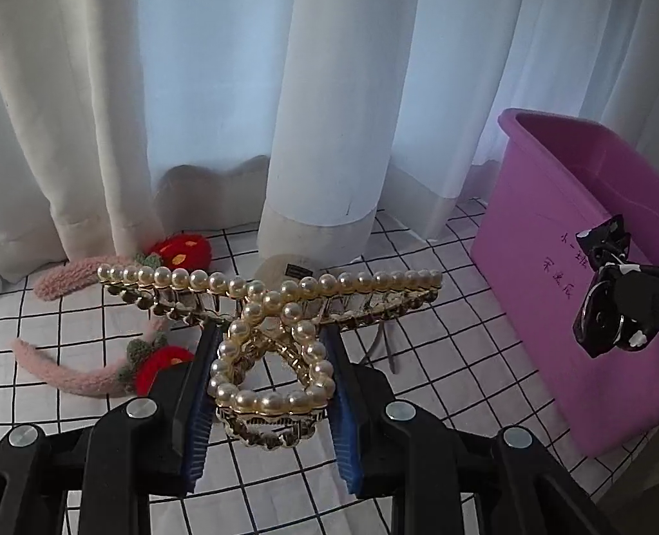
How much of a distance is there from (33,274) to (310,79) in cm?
35.8

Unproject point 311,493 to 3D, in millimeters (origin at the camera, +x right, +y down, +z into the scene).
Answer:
(-8, 176, 272)

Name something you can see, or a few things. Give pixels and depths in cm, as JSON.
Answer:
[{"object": "purple bin", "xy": [582, 271], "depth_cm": 30.0}]

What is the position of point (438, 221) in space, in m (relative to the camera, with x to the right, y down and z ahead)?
(0.133, -0.053, 0.465)

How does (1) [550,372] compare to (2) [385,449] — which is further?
(1) [550,372]

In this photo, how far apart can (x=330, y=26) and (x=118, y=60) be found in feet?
0.498

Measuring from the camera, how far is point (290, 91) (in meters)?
0.287

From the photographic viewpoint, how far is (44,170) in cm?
26.8

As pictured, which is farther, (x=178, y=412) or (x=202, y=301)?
(x=202, y=301)

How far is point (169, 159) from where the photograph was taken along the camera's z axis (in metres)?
0.356

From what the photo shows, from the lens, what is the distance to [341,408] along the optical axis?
0.292ft

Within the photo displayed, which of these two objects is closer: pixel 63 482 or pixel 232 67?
pixel 63 482

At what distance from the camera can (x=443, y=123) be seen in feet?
1.279

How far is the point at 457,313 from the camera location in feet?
1.385

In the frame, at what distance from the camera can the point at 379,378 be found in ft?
0.326

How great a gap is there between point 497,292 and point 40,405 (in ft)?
1.592

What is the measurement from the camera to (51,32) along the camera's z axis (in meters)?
0.194

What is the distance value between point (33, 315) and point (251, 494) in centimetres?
27.6
